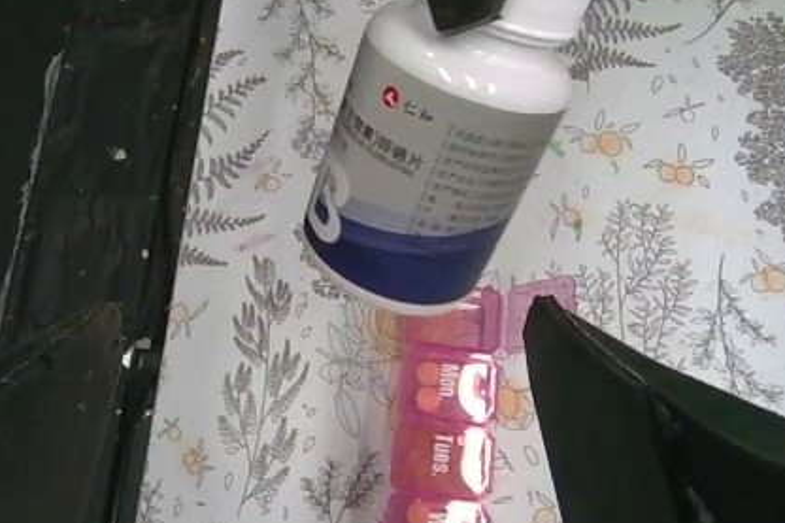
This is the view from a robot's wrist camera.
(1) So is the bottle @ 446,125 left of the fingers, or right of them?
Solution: right
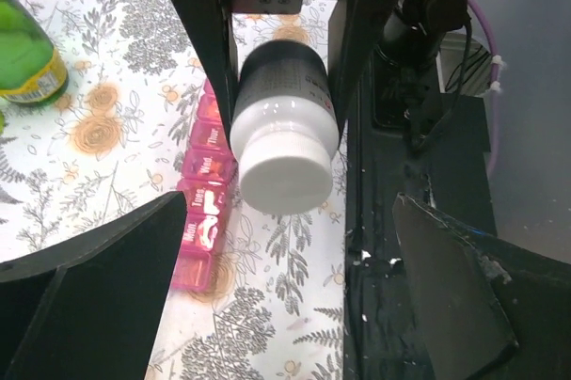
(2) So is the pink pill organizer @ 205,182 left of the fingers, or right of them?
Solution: left
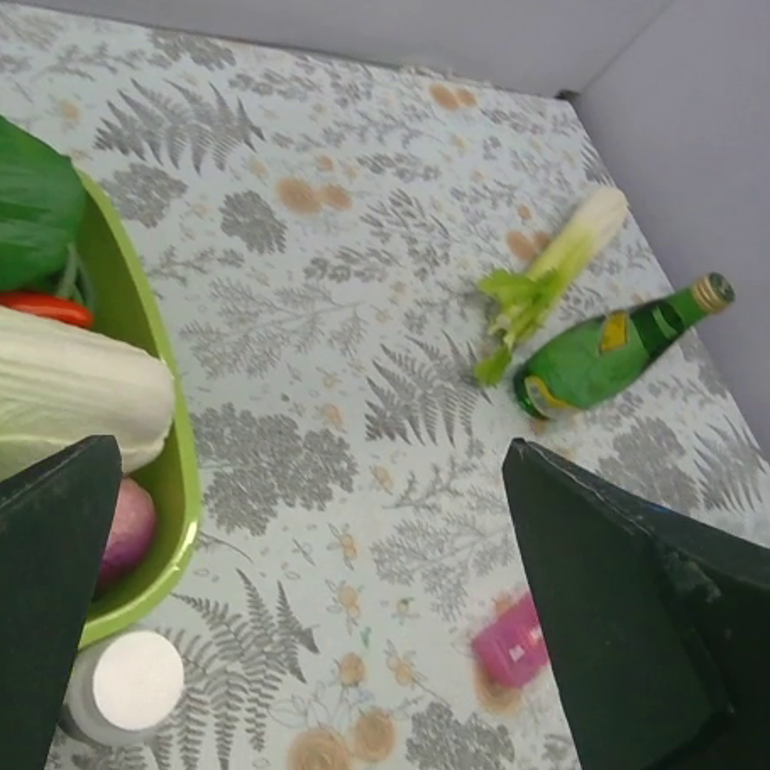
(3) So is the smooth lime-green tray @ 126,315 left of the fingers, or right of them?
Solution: left
